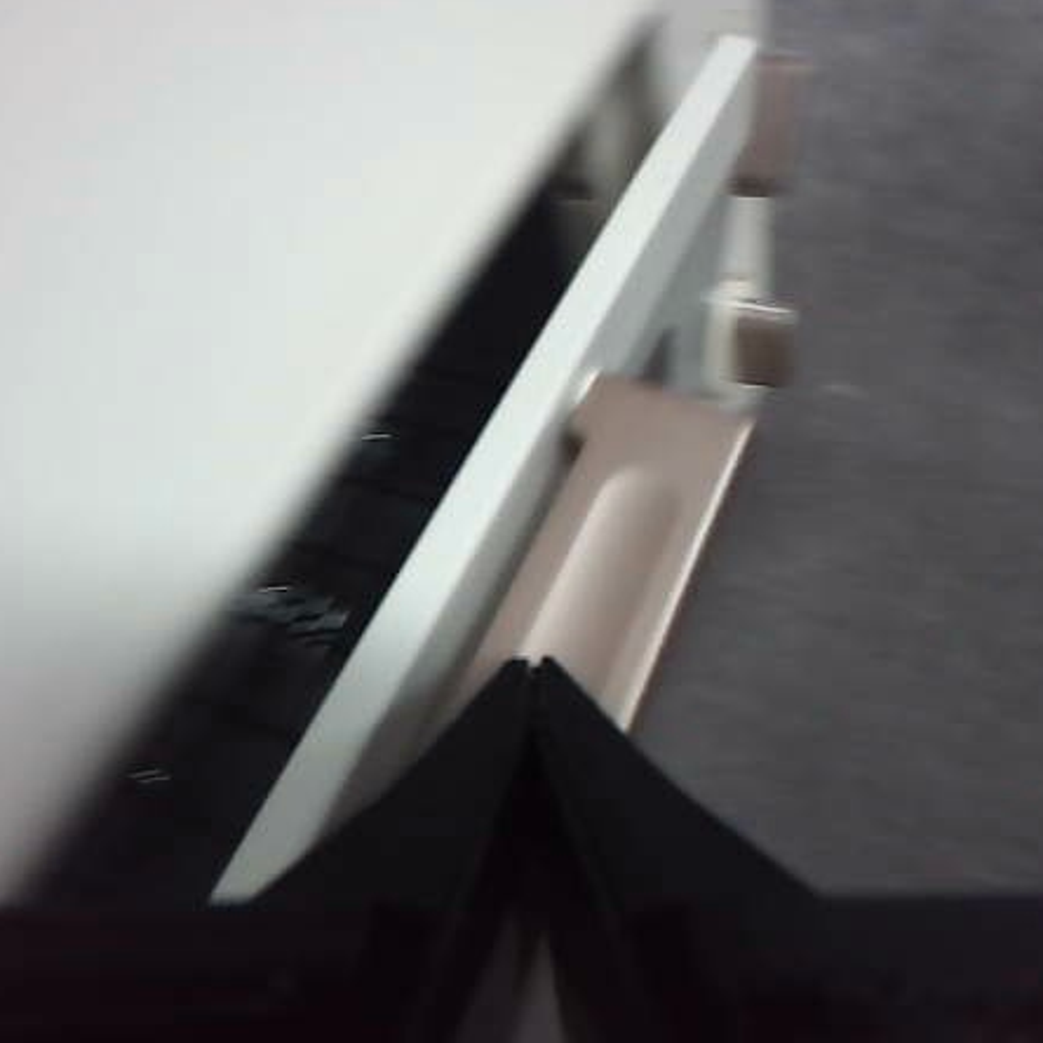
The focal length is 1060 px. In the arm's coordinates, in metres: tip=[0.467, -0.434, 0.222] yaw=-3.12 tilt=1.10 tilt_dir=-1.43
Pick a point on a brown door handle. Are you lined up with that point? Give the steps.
Brown door handle: at (616, 553)
Going straight down, the gripper lands at: (539, 736)
Gap right in the picture ≈ 0.009 m
Gap up in the picture ≈ 0.032 m
Picture right, in the arm's axes = (cos(yaw), sin(yaw)) = (cos(-3.12), sin(-3.12)) = (-1.000, -0.022)
Picture up, in the arm's axes = (-sin(yaw), cos(yaw)) = (0.022, -1.000)
Move = gap right · picture right + gap up · picture up = 0.009 · (-1.000, -0.022) + 0.032 · (0.022, -1.000) = (-0.008, -0.032) m
Goal = tip + move = (0.467, -0.434) + (-0.008, -0.032) = (0.459, -0.466) m
Distance to move = √((-0.008)² + (-0.032)²) = 0.033 m
Lined up (within 0.02 m)? 0.033 ≥ 0.02, so no
